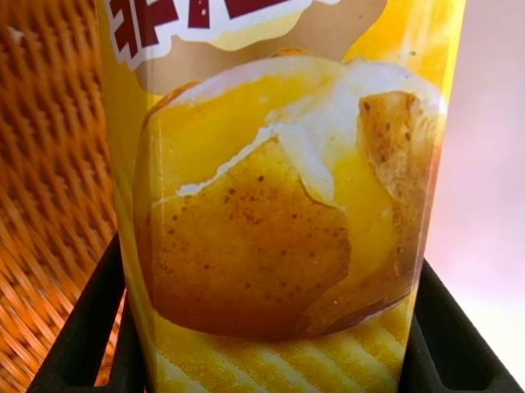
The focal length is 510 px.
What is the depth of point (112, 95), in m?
0.076
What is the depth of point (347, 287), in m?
0.080
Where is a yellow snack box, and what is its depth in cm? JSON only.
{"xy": [277, 83], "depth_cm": 6.7}
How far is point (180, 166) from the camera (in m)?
0.071
